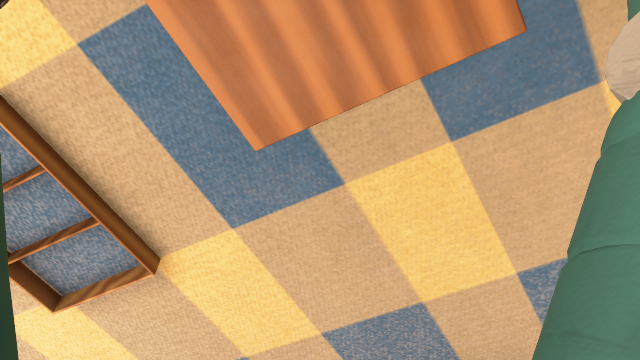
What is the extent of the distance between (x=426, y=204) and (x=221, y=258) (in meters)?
0.21

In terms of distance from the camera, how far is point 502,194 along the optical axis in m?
0.53

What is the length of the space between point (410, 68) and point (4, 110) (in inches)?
13.19

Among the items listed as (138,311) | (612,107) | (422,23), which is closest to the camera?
(422,23)

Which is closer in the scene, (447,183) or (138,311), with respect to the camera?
(447,183)

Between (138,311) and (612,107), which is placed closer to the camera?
(612,107)

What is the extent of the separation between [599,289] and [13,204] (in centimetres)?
60.8

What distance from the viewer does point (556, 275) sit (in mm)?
592

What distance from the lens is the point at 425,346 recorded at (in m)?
0.67

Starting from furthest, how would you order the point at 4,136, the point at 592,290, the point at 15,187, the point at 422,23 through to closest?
the point at 15,187, the point at 4,136, the point at 422,23, the point at 592,290

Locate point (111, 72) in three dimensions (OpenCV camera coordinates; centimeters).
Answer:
(-16.8, -8.6, 47.4)

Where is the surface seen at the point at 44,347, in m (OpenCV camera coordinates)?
(-0.331, 0.201, 0.707)

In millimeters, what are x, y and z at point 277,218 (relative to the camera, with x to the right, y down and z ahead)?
(-41, 37, 562)

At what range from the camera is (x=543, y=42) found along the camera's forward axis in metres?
0.44

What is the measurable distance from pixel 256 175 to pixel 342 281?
0.518 ft

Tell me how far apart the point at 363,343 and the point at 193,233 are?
0.24 m

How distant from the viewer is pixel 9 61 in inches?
18.58

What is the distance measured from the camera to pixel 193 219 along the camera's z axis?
0.57 m

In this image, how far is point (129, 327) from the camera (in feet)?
2.22

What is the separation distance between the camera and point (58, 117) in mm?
503

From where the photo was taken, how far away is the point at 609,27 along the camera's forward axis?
43.2 centimetres

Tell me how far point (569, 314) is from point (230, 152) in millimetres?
479

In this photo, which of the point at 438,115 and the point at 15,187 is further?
the point at 15,187
